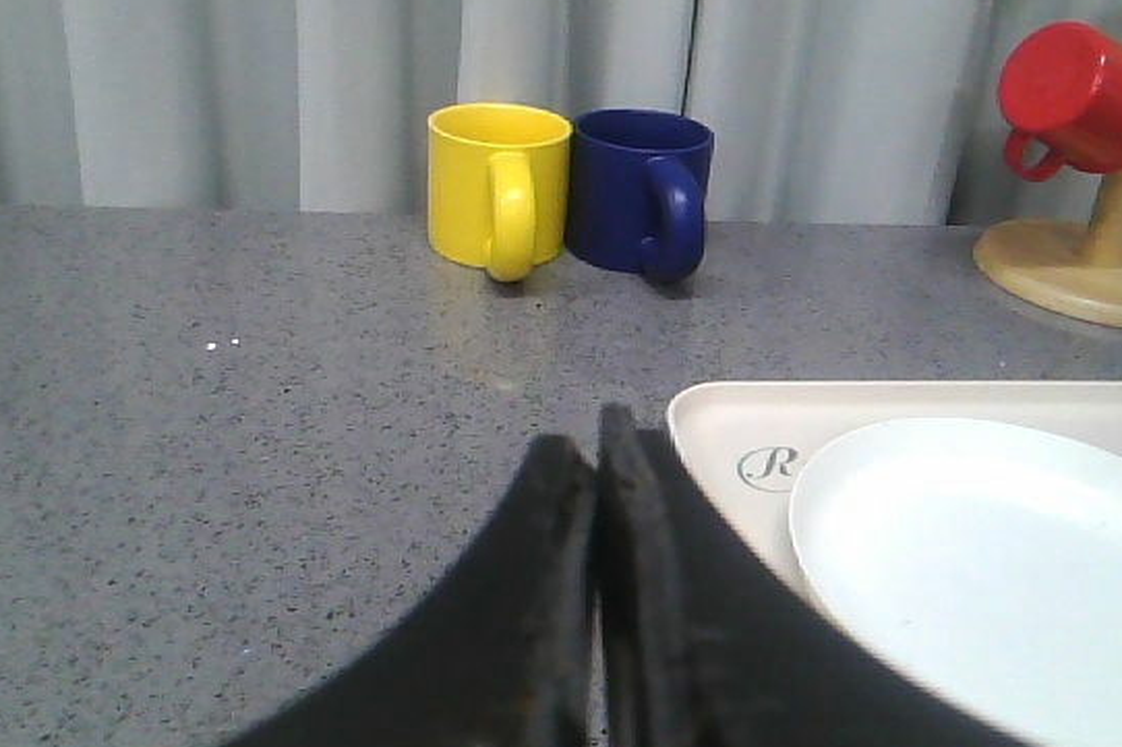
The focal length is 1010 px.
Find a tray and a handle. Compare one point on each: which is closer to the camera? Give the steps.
Tray: pixel (746, 437), depth ≈ 46.8 cm
Handle: pixel (671, 253), depth ≈ 58.1 cm
Depths: 46.8 < 58.1
Closer: tray
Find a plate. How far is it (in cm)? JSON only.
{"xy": [1050, 584], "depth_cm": 38.9}
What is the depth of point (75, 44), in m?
0.62
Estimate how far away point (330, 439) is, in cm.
44.7
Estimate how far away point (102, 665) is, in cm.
32.8
